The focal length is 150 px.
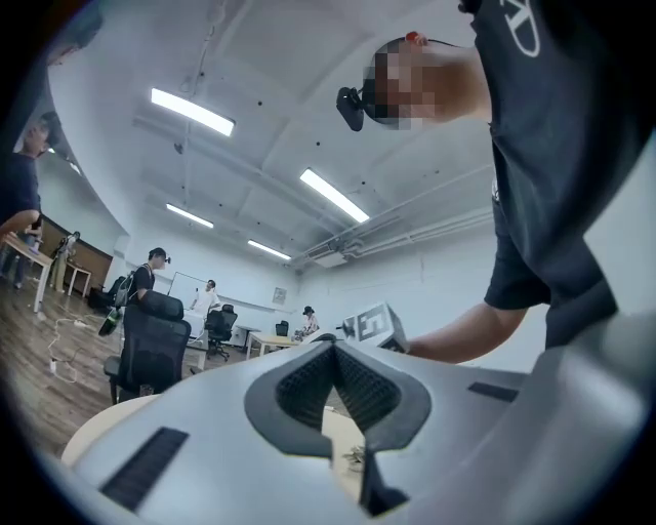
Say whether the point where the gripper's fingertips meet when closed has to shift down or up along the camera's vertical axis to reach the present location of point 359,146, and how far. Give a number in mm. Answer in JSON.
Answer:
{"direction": "up", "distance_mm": 1991}

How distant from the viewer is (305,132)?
1.990m

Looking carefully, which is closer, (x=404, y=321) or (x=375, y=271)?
(x=404, y=321)

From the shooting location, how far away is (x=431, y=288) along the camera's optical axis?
8.354ft

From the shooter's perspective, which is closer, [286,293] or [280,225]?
[280,225]

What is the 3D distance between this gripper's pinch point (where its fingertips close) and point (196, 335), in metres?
2.086

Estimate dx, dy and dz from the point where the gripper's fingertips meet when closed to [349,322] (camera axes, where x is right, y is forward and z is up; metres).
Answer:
(0.024, 0.145, -0.047)

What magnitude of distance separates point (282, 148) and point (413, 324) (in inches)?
154.47

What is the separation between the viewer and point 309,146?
220.3 cm

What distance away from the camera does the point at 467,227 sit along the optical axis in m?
2.027

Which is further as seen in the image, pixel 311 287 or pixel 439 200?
pixel 311 287

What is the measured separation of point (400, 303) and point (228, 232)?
16.505 ft

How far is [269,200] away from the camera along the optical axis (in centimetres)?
325.6

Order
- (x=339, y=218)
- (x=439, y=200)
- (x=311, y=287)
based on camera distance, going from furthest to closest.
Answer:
(x=311, y=287) → (x=339, y=218) → (x=439, y=200)

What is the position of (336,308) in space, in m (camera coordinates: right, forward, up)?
(0.171, 4.073, -1.180)

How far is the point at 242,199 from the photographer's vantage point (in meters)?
3.260

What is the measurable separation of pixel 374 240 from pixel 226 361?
4485mm

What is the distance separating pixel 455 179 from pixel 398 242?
1499 mm

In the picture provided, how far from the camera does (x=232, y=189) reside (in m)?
2.969

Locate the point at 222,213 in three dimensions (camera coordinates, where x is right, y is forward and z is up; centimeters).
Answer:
(-281.5, 348.0, 133.0)

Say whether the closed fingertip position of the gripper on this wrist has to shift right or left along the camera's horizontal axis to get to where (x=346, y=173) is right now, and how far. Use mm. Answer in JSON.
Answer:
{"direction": "right", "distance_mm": 301}

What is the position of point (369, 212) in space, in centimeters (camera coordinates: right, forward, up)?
(90.6, 342.5, 119.8)

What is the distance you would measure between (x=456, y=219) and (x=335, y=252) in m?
2.632

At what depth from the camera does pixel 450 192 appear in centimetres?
240.6

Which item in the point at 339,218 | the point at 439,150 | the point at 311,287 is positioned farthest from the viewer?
the point at 311,287

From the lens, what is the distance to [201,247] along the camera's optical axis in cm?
381.5

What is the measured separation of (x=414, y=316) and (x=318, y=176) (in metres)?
2.830
